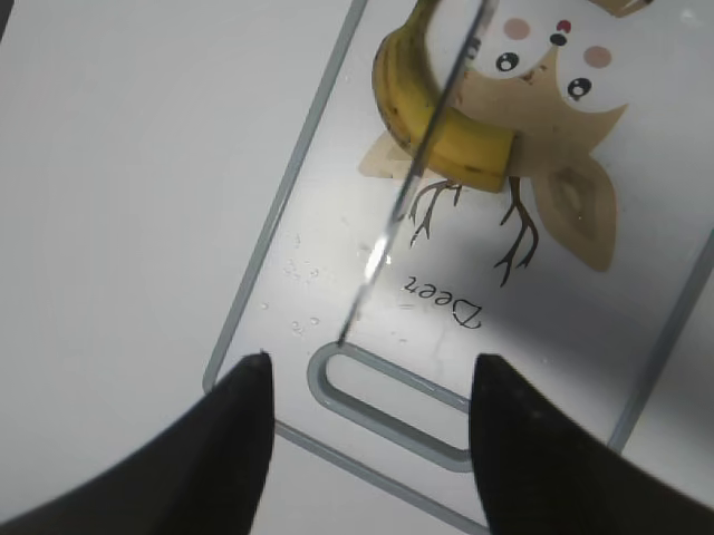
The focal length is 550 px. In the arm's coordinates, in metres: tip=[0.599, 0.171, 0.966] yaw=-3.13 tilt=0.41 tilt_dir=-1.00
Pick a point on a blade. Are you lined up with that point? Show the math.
Blade: pixel (476, 30)
Where the gripper would land: (440, 306)
Error right in the image ≈ 0.017 m
Error up in the image ≈ 0.148 m
Image right, in the arm's axes = (cos(yaw), sin(yaw)) = (cos(-3.13), sin(-3.13)) = (-1.000, -0.012)
Image up, in the arm's axes = (-sin(yaw), cos(yaw)) = (0.012, -1.000)
Move = error right * image right + error up * image up = 0.017 * (-1.000, -0.012) + 0.148 * (0.012, -1.000) = (-0.015, -0.148) m
Target = tip + move = (0.599, 0.171) + (-0.015, -0.148) = (0.584, 0.023) m
Distance to move = sqrt((-0.015)^2 + (-0.148)^2) = 0.149 m
Lined up (within 0.02 m)? 0.149 >= 0.02, so no
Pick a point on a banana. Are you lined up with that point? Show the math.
Banana: pixel (472, 149)
Where the gripper would land: (440, 306)
Error right in the image ≈ 0.017 m
Error up in the image ≈ 0.081 m
Image right, in the arm's axes = (cos(yaw), sin(yaw)) = (cos(-3.13), sin(-3.13)) = (-1.000, -0.012)
Image up, in the arm's axes = (-sin(yaw), cos(yaw)) = (0.012, -1.000)
Move = error right * image right + error up * image up = 0.017 * (-1.000, -0.012) + 0.081 * (0.012, -1.000) = (-0.016, -0.081) m
Target = tip + move = (0.599, 0.171) + (-0.016, -0.081) = (0.583, 0.090) m
Distance to move = sqrt((-0.016)^2 + (-0.081)^2) = 0.083 m
Lined up (within 0.02 m)? 0.083 >= 0.02, so no
